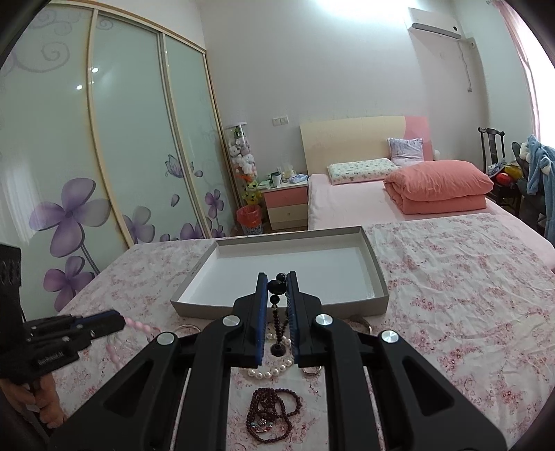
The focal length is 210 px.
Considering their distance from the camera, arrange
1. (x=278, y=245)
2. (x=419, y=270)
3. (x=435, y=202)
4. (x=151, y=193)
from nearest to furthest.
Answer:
(x=419, y=270), (x=278, y=245), (x=435, y=202), (x=151, y=193)

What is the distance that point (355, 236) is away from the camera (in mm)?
415

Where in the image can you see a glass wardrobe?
(103, 156)

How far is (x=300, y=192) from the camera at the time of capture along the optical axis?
2058mm

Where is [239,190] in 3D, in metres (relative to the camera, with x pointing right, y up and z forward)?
(-0.454, 0.416, 2.533)

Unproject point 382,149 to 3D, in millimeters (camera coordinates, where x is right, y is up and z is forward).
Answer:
(1122, 805, 1988)

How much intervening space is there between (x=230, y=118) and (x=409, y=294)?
8.037 ft

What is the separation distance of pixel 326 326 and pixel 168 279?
447mm

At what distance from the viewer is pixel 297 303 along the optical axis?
9.2cm

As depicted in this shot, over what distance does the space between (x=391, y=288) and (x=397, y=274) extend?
36mm

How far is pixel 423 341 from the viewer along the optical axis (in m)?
0.184

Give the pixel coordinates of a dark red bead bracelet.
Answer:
(272, 413)

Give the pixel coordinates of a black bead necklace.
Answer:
(276, 312)

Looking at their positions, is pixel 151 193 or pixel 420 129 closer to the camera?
pixel 151 193

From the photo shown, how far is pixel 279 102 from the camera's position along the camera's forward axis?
204.4cm

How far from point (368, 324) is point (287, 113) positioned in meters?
2.281

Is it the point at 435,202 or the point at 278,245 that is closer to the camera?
the point at 278,245

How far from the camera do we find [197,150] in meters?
1.771

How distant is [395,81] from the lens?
1.694 m

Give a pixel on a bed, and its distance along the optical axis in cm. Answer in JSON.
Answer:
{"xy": [352, 202], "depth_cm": 139.9}

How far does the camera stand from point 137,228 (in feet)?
3.554
